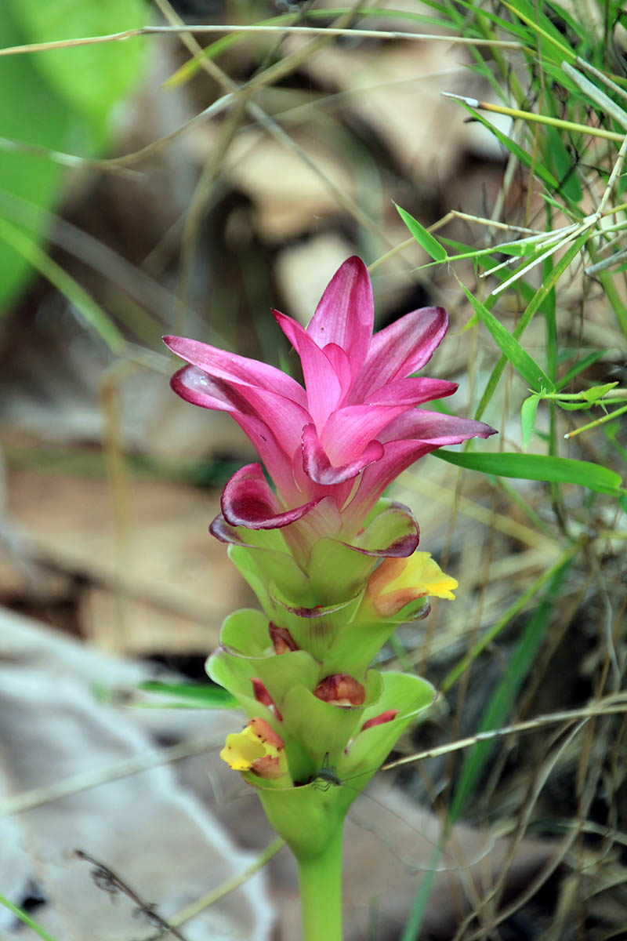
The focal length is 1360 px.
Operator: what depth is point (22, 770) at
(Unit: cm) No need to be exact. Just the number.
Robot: 56
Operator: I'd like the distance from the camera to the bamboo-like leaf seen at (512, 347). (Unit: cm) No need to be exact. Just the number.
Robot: 38
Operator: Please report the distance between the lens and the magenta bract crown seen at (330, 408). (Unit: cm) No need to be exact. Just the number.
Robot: 36
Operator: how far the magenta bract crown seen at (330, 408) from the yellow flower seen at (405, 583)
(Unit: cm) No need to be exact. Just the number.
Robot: 5
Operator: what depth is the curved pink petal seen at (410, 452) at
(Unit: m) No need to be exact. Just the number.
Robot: 0.36
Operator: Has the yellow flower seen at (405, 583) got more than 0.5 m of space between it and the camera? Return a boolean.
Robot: False
